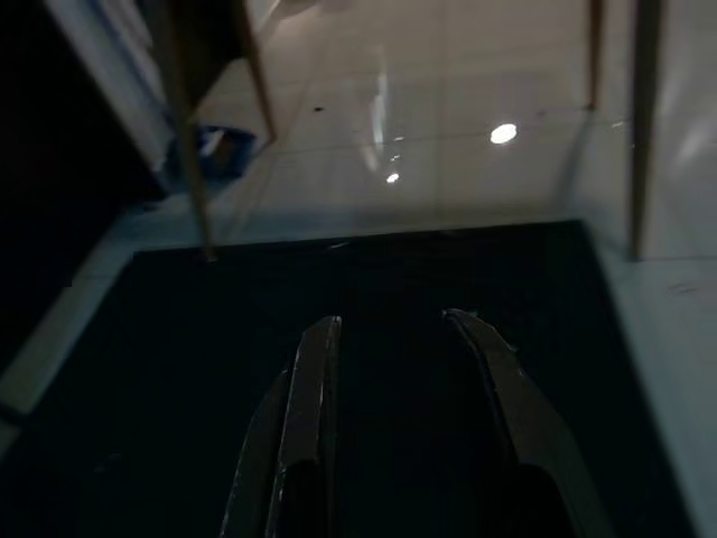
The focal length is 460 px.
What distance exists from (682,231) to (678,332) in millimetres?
272

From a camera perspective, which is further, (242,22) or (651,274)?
(242,22)

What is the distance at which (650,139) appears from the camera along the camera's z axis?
0.827 metres

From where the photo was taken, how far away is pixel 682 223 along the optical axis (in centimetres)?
101.2

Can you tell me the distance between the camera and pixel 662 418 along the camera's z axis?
2.493 ft

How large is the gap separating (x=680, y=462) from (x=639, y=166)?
513mm

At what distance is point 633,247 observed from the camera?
95.6 cm

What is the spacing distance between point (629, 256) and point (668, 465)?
0.438 m

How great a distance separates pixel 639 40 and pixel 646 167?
229mm

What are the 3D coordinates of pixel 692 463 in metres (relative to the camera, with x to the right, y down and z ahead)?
(0.522, 0.311, 0.710)

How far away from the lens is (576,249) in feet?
3.351

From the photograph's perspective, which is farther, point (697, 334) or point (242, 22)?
point (242, 22)

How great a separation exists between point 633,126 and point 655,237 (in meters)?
0.303

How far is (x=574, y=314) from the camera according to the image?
912 mm

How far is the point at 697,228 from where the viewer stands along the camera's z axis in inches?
39.17

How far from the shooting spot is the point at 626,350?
33.30 inches

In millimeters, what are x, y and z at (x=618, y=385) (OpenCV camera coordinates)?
(464, 215, 807)

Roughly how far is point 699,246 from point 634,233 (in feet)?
0.529

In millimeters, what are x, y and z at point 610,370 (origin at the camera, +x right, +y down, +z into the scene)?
(460, 194, 828)

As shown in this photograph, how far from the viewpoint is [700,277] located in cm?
91.6
